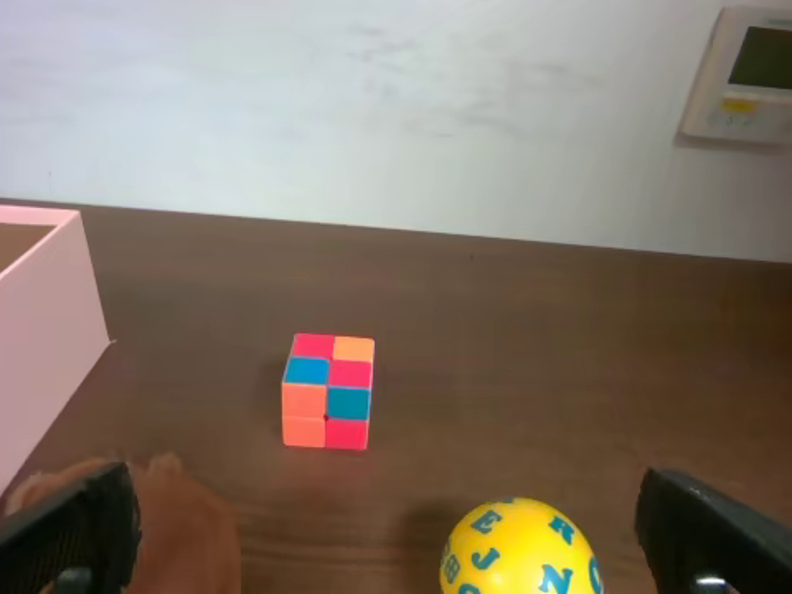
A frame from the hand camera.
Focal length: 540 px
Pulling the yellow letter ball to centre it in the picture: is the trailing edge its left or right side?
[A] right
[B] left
A
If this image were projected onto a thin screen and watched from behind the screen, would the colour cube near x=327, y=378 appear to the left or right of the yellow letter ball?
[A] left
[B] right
B
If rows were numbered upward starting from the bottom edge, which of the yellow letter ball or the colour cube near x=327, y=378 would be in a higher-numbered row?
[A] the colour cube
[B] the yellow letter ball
A
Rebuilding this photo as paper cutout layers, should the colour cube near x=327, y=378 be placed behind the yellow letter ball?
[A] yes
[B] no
A
